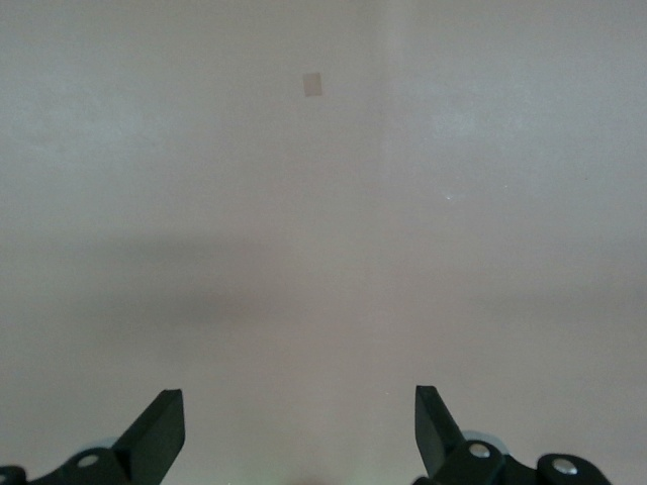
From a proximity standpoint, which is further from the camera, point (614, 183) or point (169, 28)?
point (614, 183)

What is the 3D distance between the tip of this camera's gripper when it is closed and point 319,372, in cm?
46.8

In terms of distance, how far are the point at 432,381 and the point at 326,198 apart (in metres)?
0.332

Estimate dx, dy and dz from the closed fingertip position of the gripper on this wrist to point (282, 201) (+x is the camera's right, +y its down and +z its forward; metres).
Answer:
(-0.052, -0.127, 0.394)

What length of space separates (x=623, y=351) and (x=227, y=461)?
656 mm

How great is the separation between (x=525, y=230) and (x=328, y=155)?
12.02 inches

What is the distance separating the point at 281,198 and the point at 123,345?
1.106 feet

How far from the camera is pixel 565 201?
55.7 cm

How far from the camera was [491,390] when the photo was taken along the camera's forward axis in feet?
2.030

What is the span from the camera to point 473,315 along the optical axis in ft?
1.944

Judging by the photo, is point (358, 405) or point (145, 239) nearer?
point (145, 239)

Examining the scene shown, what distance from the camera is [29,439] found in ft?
2.083

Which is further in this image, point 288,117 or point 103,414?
point 103,414

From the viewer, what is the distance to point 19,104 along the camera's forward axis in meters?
0.530

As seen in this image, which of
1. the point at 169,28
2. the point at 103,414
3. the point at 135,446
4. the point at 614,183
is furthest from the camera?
the point at 103,414

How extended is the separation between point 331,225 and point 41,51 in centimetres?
45.1

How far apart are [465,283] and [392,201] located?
0.166 metres

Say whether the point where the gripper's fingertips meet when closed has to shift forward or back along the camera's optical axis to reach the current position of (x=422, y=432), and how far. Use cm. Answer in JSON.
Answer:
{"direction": "back", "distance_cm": 2.9}

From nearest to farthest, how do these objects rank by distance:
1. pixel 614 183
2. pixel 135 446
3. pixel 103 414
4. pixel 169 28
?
pixel 135 446 → pixel 169 28 → pixel 614 183 → pixel 103 414

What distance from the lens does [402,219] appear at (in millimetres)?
563

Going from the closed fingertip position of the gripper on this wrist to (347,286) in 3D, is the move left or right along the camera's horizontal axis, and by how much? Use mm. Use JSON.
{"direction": "right", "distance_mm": 41}

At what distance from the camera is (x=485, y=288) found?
0.584m

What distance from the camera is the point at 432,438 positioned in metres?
0.124

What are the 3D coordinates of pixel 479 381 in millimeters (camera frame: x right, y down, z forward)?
(242, 213, 615)

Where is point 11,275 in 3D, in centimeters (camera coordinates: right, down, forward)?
(-47.0, 4.2, 57.9)

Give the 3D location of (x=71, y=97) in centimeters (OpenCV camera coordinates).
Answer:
(-34.8, -20.4, 52.9)

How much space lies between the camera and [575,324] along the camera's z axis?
0.595m
